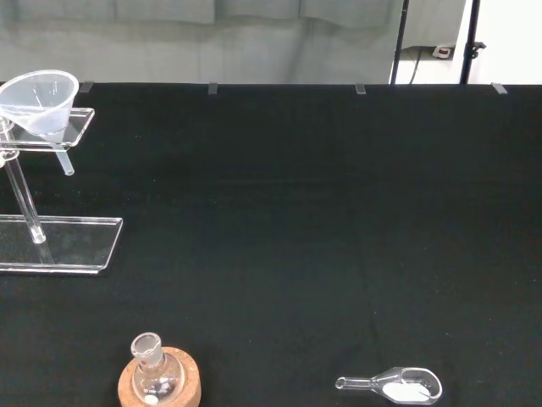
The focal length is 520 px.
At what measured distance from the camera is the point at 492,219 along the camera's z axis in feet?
2.463

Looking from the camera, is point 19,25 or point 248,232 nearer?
point 248,232

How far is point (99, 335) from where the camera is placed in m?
0.587

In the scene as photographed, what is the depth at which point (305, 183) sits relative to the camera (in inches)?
31.81

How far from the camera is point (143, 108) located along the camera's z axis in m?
0.976

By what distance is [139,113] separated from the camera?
962 millimetres

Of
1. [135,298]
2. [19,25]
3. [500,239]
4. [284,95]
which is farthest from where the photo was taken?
[19,25]

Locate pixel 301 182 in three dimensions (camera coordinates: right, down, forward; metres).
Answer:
(0.045, -0.034, 0.810)

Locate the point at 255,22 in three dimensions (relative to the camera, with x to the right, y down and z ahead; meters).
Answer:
(-0.047, -0.477, 1.361)

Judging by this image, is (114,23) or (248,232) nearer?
(248,232)

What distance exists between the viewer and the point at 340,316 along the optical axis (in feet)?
2.008

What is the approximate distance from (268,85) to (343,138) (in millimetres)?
236

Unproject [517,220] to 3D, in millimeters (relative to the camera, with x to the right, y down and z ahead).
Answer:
(350, 24, 750)

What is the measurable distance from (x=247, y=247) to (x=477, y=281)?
0.298 metres

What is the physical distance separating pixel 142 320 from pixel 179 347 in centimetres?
5.9

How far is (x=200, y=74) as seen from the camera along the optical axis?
4.785 feet

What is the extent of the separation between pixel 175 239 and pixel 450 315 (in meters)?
0.365

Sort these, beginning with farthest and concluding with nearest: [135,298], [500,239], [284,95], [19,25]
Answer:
[19,25] → [284,95] → [500,239] → [135,298]

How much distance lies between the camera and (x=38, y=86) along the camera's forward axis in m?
0.563

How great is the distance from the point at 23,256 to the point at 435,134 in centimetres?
68.7

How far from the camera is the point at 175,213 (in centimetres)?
74.7

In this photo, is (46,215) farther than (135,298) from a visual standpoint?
Yes

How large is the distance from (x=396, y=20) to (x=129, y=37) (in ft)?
2.302
